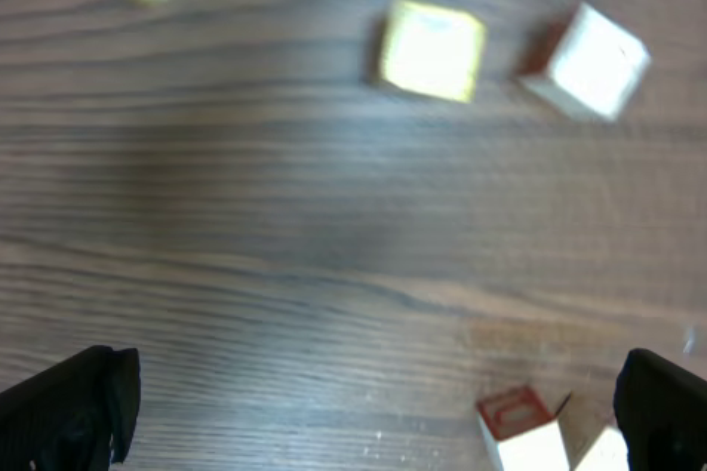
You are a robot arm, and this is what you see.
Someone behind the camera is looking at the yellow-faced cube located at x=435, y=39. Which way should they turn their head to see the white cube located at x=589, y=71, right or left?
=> Right
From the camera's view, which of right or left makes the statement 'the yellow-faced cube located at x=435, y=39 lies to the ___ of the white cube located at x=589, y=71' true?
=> Left
